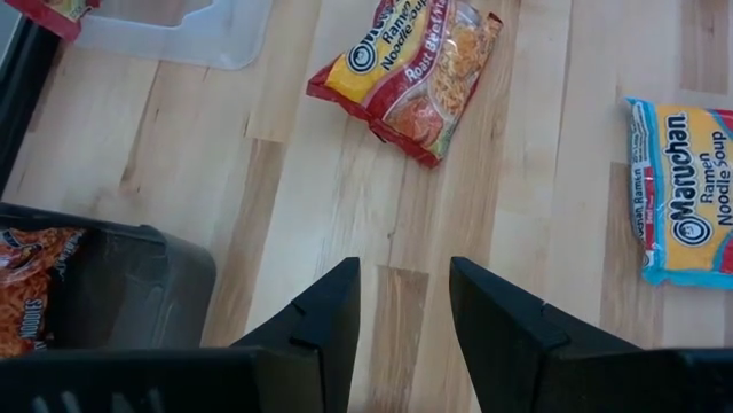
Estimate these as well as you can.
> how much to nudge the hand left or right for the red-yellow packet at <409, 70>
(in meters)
Approximately 0.019 meters to the right.
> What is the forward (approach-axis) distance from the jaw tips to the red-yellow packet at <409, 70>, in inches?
7.7 inches ahead.
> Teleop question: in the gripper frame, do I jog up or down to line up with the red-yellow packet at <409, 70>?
Move the gripper up.
